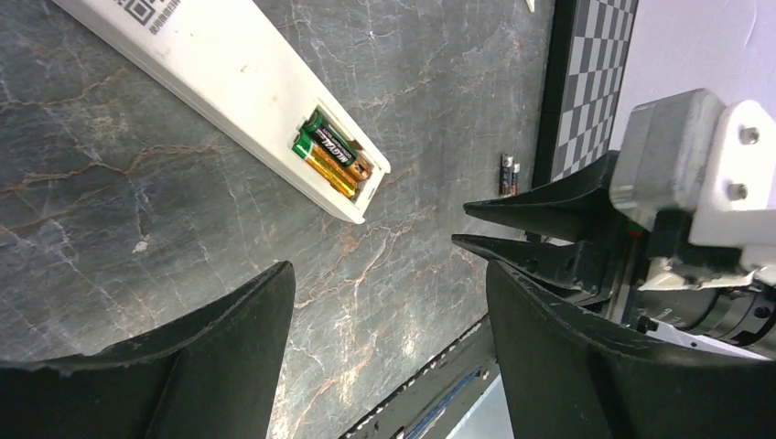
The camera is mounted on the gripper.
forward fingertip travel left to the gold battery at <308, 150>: 4.1 cm.
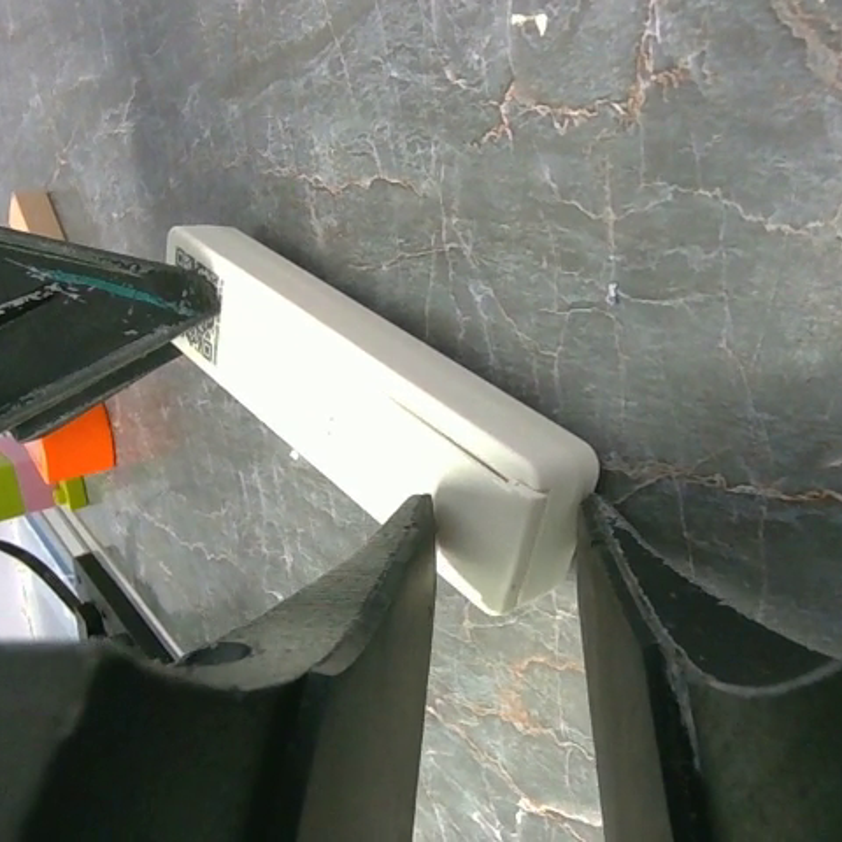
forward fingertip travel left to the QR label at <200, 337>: 7.0 cm.
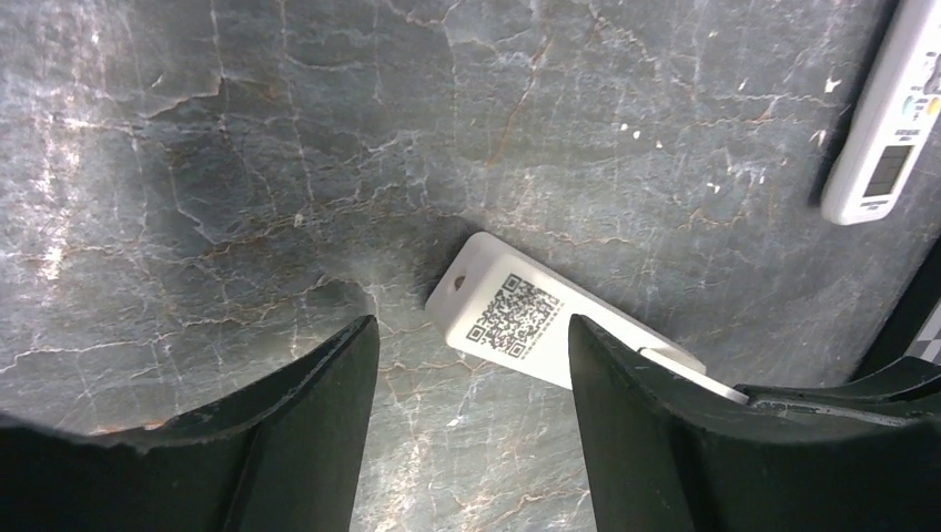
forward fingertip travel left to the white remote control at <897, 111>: 10.9 cm.
